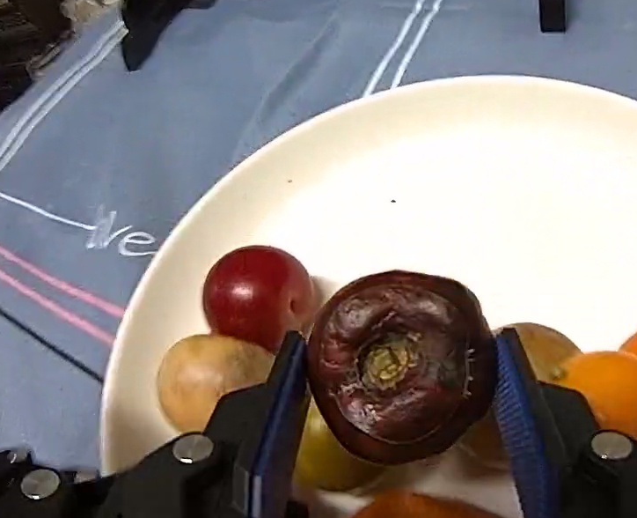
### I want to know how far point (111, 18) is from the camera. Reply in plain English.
Approximately 19.3 inches.

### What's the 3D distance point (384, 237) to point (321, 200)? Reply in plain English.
Roughly 1.4 inches in a straight line.

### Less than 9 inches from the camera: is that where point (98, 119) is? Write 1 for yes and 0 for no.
0

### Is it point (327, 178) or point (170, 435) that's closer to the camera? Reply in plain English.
I'd say point (170, 435).

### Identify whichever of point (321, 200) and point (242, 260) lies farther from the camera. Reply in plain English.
Point (321, 200), it's more distant.

